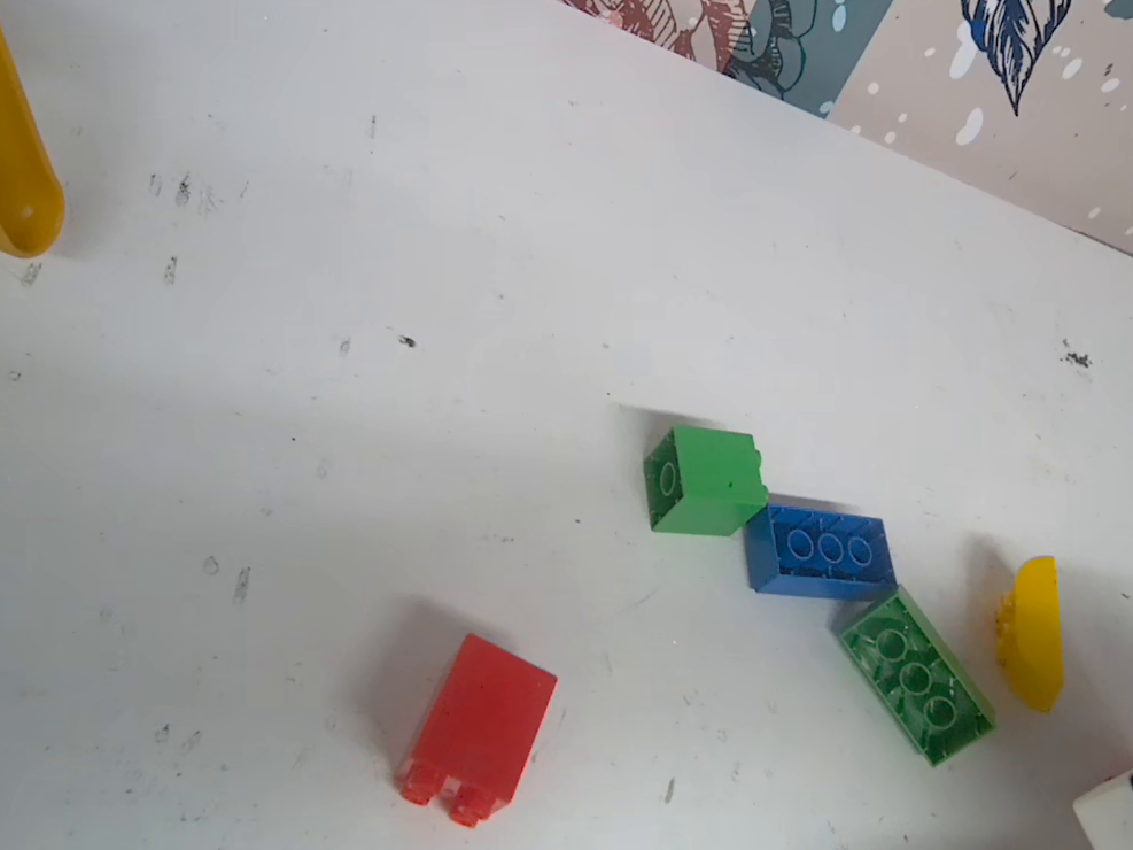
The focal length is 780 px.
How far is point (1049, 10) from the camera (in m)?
0.530
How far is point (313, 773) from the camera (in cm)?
23.2
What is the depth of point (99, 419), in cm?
24.8
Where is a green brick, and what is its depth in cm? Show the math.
Location: (906, 661)
Edges: (883, 702), (952, 653)
Size in pixels = sqrt((952 - 883)**2 + (702 - 653)**2) = 85 px
Physical size ~ 3.5 cm
Depth = focal length * physical size / size in pixels = 780 * 3.5 / 85 = 32.1 cm
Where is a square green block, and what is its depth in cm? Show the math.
Location: (699, 473)
Edges: (645, 480), (760, 480)
Size in pixels = 760 - 645 = 115 px
Physical size ~ 4.8 cm
Depth = focal length * physical size / size in pixels = 780 * 4.8 / 115 = 32.6 cm
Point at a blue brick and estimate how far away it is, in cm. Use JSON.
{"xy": [814, 550], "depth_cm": 33.5}
